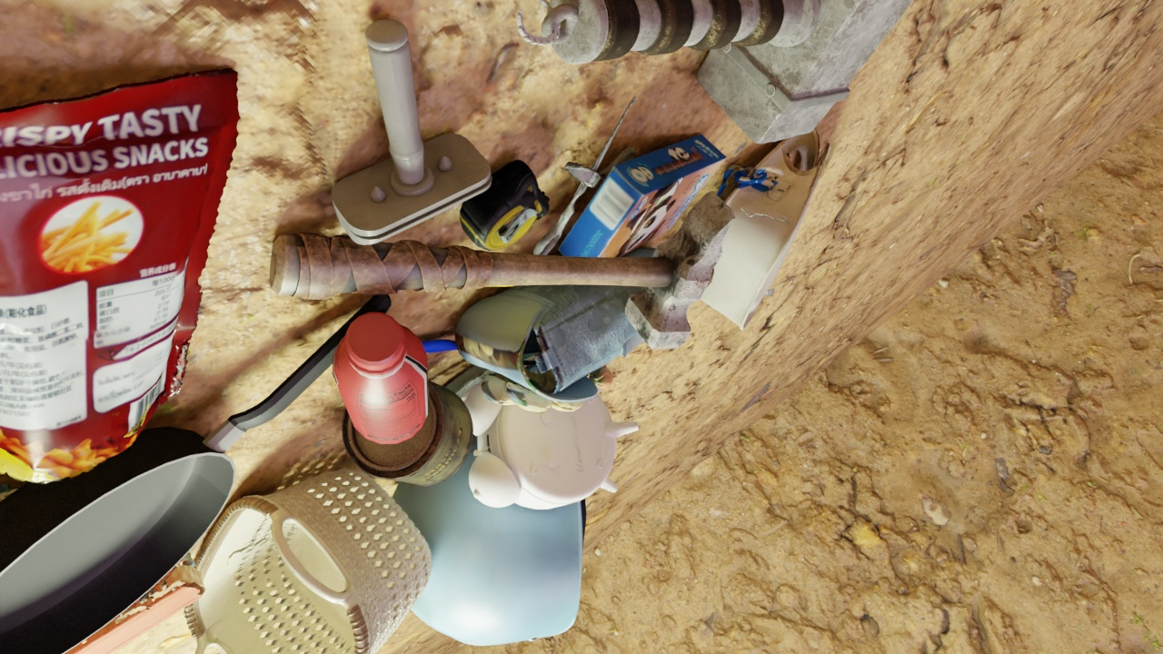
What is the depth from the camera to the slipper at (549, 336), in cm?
83.6
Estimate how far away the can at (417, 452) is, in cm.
70.6
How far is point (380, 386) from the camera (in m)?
0.55
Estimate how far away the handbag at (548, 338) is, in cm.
71.1
